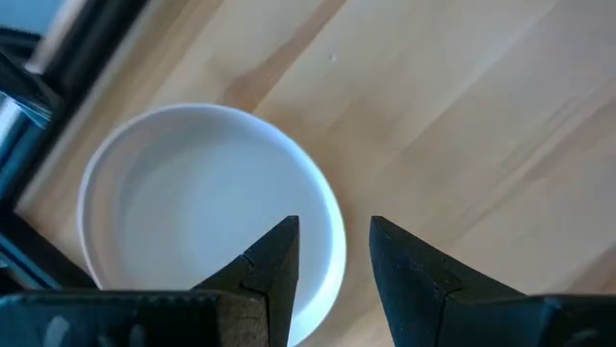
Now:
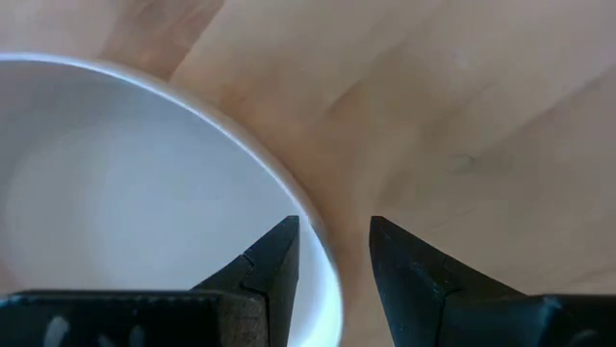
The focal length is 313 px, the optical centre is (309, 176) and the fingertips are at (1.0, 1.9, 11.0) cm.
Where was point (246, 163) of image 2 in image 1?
[299, 174]
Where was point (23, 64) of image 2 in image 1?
[179, 111]
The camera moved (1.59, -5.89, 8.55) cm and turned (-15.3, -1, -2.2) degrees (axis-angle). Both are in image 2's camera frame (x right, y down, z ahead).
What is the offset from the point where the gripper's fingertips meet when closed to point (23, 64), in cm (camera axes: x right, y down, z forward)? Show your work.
Match in image 1: (179, 111)
Lens distortion: small
Corrected for the turn = (179, 111) rotated by (15.3, 1, 2.2) degrees = (177, 12)
Disparity in x = 177 - 23 = 154 px
Pixels from centre = 177 - 309 = -132 px
Depth = (focal length * move right - pixels from centre * move ahead) / disparity = (313 * 1.59 - (-132) * 8.55) / 154 = (497.67 - (-1128.6)) / 154 = 1626.27 / 154 = 10.6 cm
Right of the camera = (x - centre x) * depth / focal length = (23 - 309) * 10.6 / 313 = -9.7 cm
Down from the camera = (y - centre y) * depth / focal length = (64 - 176) * 10.6 / 313 = -3.8 cm
Offset = (right, down, depth) - fingertips = (-9.7, -3.8, 10.6) - (1.0, 1.9, 11.0) = (-10.7, -5.7, -0.4) cm
Between the fingers? no
